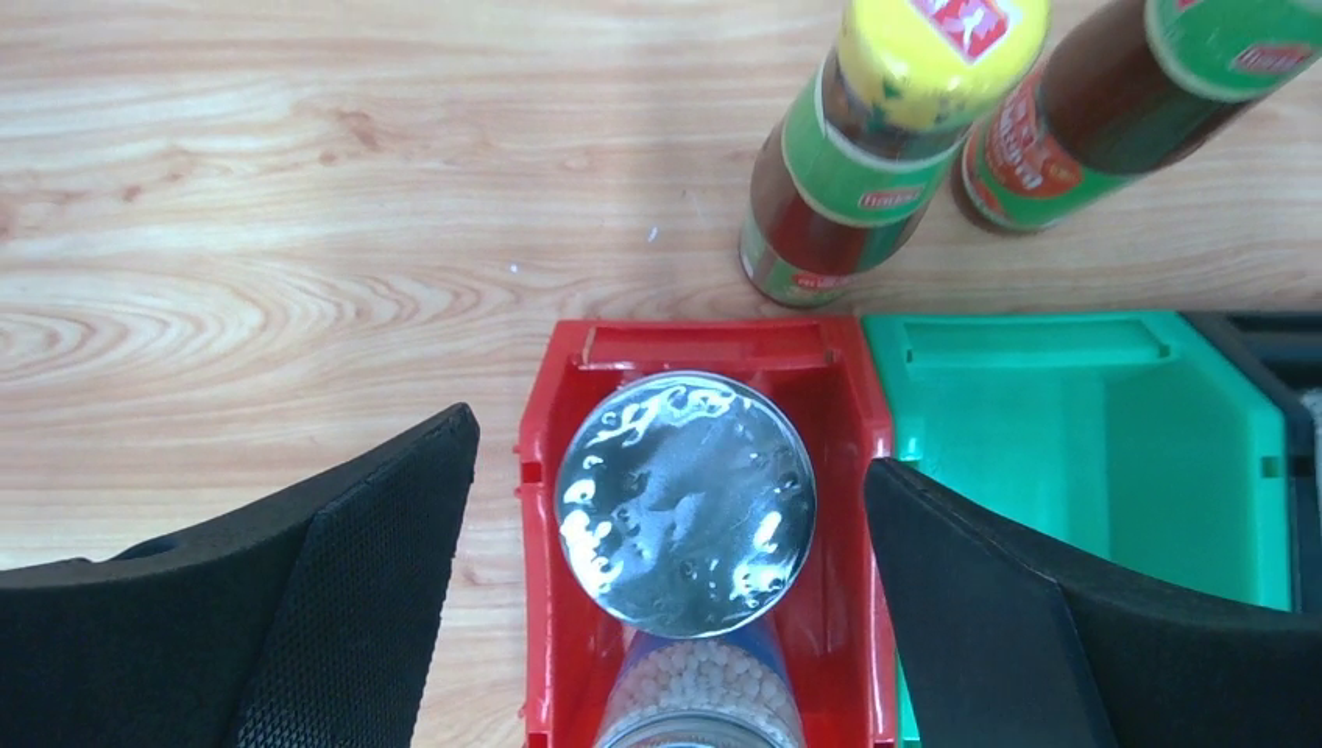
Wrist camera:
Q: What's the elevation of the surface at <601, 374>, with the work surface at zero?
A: roughly 41 mm
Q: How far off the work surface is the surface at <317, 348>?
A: roughly 0 mm
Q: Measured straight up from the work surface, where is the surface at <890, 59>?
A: roughly 188 mm
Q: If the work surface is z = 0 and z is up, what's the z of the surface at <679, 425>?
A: roughly 154 mm
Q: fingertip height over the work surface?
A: roughly 148 mm
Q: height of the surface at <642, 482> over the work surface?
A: roughly 154 mm
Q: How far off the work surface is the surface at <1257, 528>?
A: roughly 80 mm
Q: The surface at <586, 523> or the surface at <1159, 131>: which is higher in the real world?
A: the surface at <586, 523>
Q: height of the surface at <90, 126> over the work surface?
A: roughly 0 mm
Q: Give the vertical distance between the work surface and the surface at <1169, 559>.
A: roughly 40 mm
